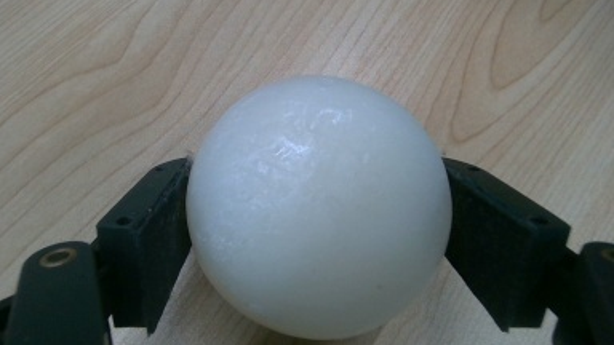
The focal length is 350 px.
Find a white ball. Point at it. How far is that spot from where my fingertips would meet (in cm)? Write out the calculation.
Where the fingertips would meet: pixel (306, 179), depth ≈ 11.2 cm
White ball: pixel (318, 203), depth ≈ 6.7 cm
Ahead = object depth − fingertip depth = 6.7 − 11.2 = -4.5 cm
Right of the fingertips ≈ -0.2 cm
Down from the fingertips ≈ 0.2 cm
Total distance = √(ahead² + right² + down²) = √((-4.5)² + (-0.2)² + 0.2²) = 4.5 cm
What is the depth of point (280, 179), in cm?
6.9
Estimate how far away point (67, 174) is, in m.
0.12
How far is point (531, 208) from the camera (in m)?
0.07
